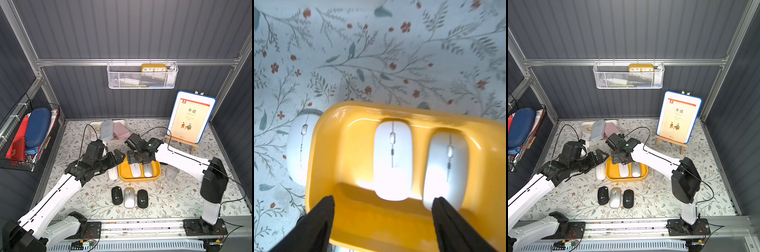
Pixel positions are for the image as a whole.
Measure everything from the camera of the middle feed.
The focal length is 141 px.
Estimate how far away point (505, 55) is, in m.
0.209
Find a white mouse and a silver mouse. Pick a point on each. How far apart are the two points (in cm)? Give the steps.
White mouse: pixel (392, 161), depth ≈ 20.0 cm
Silver mouse: pixel (446, 168), depth ≈ 19.3 cm
Gap across the image ≈ 7.4 cm
Depth gap = 20.0 - 19.3 = 0.7 cm
Total distance = sqrt(gap across the image^2 + depth gap^2) = sqrt(7.4^2 + 0.7^2) = 7.4 cm
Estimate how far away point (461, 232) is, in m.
0.063
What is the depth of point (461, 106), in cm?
21.6
